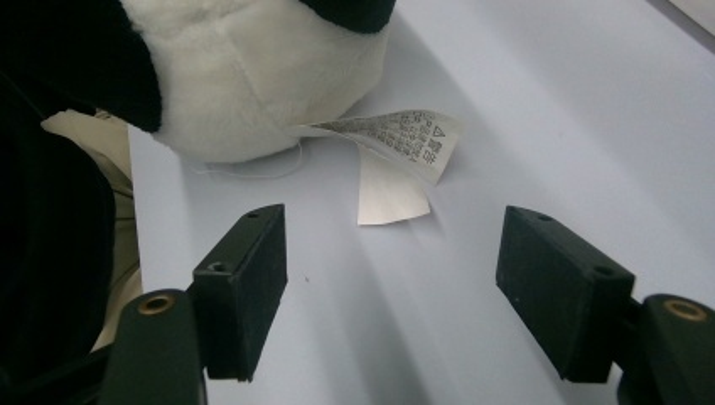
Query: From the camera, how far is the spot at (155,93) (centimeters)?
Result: 14.2 centimeters.
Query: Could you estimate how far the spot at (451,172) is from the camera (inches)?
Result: 7.0 inches.
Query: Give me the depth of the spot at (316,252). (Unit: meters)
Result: 0.166 meters.
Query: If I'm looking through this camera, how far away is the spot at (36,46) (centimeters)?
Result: 11.8 centimeters.
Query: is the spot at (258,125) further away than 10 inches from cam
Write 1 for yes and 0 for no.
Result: 0
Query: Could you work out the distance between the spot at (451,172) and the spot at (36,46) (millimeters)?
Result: 164 millimeters.
